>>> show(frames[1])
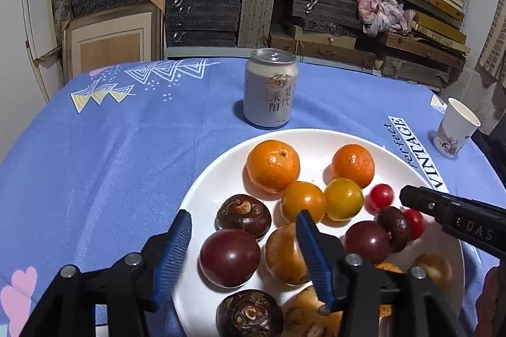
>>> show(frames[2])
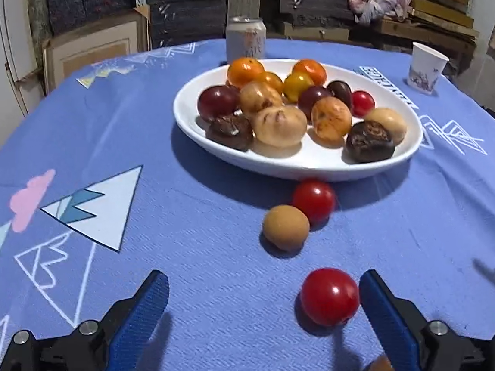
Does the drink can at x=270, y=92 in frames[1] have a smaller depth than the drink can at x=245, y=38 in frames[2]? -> Yes.
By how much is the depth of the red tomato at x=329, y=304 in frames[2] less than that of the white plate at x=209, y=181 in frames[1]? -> 6.6 centimeters.
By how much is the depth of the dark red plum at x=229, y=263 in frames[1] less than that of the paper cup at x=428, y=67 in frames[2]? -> 22.9 centimeters.
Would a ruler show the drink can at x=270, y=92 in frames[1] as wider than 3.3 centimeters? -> Yes.
